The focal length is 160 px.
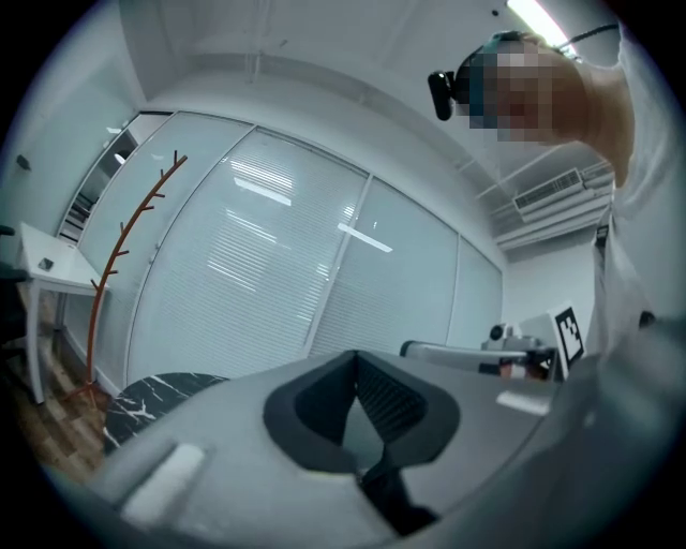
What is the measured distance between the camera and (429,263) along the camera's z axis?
136.9cm

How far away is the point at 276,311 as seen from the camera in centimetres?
90.0

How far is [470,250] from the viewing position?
164.0 centimetres

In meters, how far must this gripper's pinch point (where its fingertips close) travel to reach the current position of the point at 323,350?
0.962

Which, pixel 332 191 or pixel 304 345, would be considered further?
pixel 332 191

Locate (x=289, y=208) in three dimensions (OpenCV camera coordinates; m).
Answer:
(-0.389, -0.450, 1.042)

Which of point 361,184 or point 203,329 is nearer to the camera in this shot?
point 203,329

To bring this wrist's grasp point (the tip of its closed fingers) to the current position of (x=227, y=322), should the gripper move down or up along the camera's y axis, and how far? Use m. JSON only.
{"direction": "down", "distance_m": 0.229}

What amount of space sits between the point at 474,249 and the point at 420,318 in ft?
4.131

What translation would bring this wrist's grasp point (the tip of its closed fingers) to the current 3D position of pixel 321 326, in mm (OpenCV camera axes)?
(-165, 281, 869)

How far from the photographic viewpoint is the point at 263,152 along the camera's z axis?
1.044m

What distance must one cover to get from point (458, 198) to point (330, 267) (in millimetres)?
1940

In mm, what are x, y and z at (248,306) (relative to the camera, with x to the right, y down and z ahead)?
(-572, 192, 851)

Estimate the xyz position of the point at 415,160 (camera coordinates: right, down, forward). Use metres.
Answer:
(0.814, -1.334, 1.592)

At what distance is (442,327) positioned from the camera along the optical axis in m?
1.300

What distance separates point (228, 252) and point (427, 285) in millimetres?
1510

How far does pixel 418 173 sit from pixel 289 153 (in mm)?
1357

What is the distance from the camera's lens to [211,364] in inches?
27.57

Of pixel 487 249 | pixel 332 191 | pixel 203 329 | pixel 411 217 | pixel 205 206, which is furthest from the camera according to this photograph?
pixel 487 249

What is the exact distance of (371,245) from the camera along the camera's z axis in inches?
47.22

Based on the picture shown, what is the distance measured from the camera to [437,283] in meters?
1.363

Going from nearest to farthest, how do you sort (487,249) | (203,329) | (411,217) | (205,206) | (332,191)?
(203,329) < (205,206) < (332,191) < (411,217) < (487,249)

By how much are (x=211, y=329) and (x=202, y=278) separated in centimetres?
31.0

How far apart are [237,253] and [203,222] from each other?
341 millimetres

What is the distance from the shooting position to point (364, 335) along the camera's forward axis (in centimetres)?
106.3

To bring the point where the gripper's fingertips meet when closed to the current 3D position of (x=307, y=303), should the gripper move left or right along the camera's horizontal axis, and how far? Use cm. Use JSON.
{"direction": "left", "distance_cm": 24.9}
